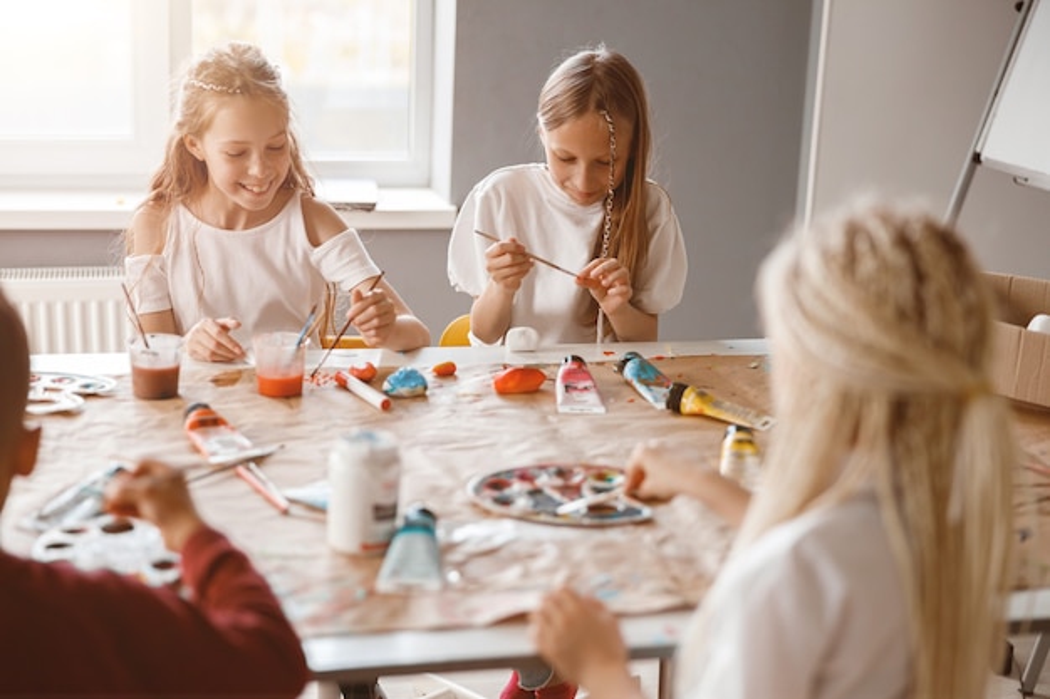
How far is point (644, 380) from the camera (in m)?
1.945
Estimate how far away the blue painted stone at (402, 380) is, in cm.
186.8
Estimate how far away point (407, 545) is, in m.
1.292
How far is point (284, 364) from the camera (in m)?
1.837
